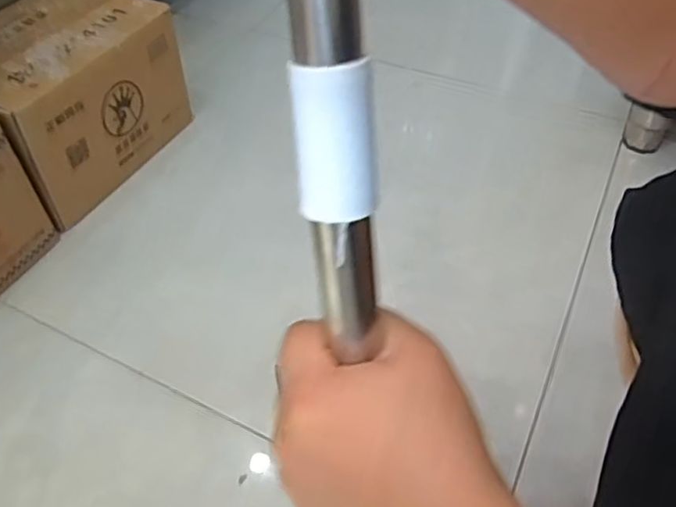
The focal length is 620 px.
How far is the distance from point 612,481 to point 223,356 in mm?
498

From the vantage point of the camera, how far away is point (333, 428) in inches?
8.78

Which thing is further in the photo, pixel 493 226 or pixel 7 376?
pixel 493 226

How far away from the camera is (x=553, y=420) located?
76.8 centimetres

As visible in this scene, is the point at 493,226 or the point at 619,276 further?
the point at 493,226

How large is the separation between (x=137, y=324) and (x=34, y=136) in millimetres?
292

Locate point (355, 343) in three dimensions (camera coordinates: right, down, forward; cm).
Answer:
(0.7, 3.4, 23.8)

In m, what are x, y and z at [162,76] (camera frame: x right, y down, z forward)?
(-0.290, -0.295, 1.002)

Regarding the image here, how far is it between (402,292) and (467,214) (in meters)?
0.187

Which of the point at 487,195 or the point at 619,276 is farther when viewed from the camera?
the point at 487,195

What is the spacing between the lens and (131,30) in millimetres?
919

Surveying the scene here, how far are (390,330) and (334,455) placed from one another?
0.168ft

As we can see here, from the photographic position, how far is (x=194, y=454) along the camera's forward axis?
71.3 cm

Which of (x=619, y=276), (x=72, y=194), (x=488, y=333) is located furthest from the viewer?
(x=72, y=194)

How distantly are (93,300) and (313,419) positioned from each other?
70.1 centimetres

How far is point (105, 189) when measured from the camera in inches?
38.40

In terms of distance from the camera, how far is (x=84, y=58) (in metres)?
0.871

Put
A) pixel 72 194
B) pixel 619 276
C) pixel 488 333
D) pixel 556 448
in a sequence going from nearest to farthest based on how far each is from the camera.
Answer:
pixel 619 276, pixel 556 448, pixel 488 333, pixel 72 194

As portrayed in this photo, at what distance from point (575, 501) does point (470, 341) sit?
0.693 feet

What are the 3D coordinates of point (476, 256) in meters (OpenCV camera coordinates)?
(0.199, 0.004, 0.904)

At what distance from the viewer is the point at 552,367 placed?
2.673 ft

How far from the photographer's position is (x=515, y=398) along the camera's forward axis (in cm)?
77.6

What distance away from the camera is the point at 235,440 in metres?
0.721
